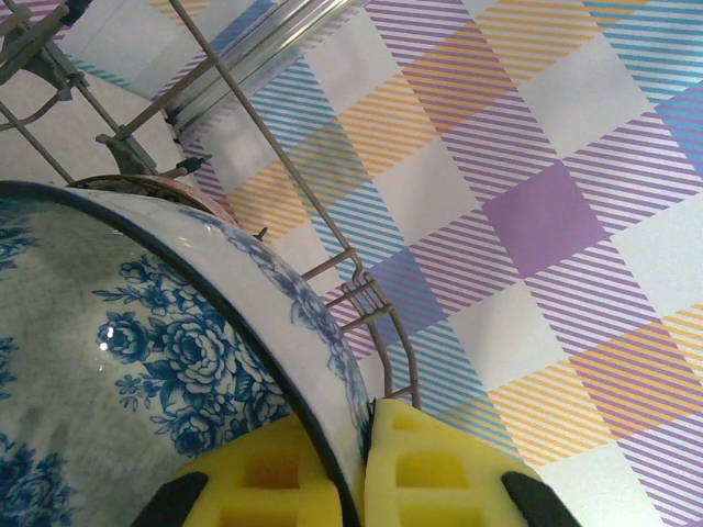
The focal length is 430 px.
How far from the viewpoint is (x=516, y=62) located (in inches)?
17.20

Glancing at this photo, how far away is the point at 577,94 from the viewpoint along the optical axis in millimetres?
419

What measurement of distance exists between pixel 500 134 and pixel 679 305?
23.2cm

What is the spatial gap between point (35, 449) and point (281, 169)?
444 millimetres

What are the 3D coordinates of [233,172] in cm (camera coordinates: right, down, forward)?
(-14.4, -11.8, 55.2)

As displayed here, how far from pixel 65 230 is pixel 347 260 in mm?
411

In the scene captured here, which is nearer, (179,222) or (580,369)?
(179,222)

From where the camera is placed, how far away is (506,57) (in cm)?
44.0

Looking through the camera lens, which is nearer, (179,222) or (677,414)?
(179,222)

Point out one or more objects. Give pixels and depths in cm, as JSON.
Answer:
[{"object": "blue bowl", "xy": [133, 363], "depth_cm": 12.8}]

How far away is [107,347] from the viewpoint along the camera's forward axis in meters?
0.125

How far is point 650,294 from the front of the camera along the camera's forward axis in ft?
1.310

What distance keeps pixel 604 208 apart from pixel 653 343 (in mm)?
134

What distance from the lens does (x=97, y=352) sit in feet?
0.409

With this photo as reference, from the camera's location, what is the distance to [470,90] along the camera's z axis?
453 millimetres

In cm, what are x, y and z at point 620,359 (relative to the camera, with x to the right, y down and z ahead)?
(26.1, 9.0, 40.8)

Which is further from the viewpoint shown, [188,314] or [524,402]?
[524,402]

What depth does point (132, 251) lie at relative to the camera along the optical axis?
0.351ft
